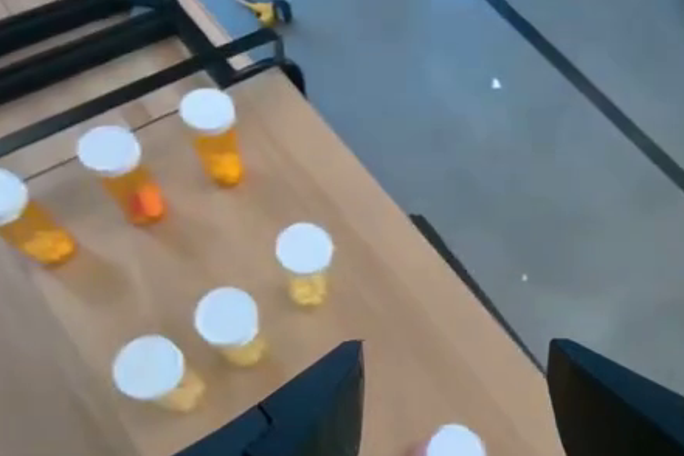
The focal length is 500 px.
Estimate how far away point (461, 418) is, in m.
0.281
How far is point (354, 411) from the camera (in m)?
0.093
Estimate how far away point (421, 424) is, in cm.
27.6
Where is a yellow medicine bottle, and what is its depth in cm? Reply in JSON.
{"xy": [107, 151], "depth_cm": 24.2}
